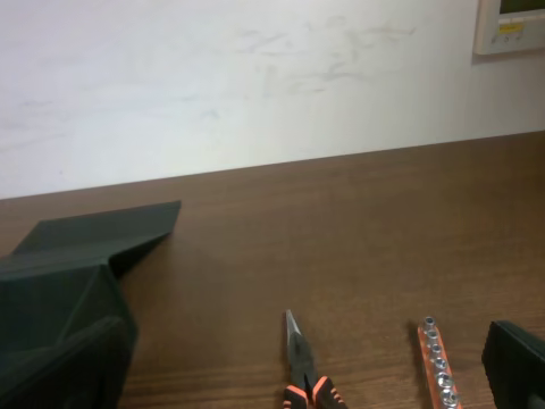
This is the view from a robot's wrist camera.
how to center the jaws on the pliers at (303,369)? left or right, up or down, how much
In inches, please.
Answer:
left 0.1, down 6.2
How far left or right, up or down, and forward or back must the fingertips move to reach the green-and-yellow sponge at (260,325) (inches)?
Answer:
No green-and-yellow sponge in this image
